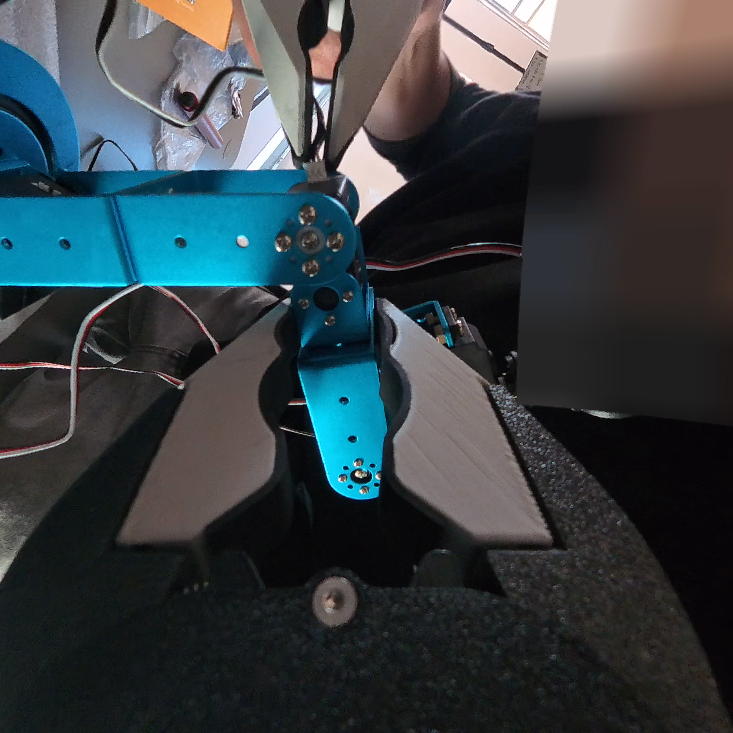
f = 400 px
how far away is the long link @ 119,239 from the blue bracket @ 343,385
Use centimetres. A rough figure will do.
8 centimetres.
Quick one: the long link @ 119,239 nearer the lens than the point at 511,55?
Yes.
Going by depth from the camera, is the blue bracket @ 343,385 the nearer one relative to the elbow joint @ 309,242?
No.
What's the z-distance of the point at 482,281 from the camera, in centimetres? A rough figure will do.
21 centimetres.
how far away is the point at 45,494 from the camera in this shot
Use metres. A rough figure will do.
0.35 metres.
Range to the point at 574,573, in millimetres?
63 millimetres.
